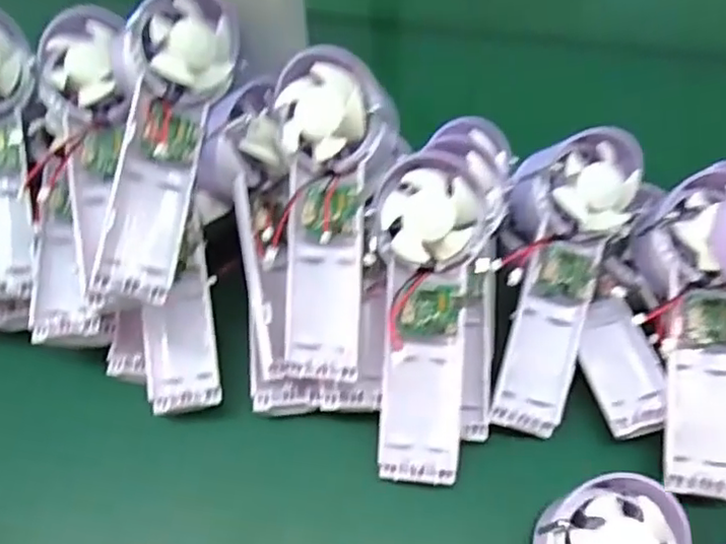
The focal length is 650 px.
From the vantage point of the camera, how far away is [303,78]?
34.5 cm

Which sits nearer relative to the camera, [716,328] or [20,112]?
[716,328]

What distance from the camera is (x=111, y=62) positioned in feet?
1.242

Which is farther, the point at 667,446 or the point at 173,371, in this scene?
the point at 173,371

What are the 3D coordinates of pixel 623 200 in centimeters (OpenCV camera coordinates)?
(15.0, -4.1, 37.3)

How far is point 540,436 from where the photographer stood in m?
0.374

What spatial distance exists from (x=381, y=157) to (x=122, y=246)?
0.155m

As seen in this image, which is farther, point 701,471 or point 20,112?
point 20,112

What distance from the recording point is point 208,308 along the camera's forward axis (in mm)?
386

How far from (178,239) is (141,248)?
0.025 metres

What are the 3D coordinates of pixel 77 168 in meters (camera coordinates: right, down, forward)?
(-0.166, -0.060, 0.373)

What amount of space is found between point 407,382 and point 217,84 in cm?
20.4

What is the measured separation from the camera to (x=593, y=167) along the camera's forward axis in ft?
1.213

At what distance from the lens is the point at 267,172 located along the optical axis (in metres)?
0.392

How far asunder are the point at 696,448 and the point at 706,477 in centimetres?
1.8

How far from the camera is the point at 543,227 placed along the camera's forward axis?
0.378m

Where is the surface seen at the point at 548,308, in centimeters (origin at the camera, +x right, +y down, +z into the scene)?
(11.0, 2.1, 38.5)

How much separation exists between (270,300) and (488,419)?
0.140 meters

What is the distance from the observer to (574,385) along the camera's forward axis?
0.377 meters

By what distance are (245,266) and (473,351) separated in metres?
0.142

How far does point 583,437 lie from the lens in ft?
1.229
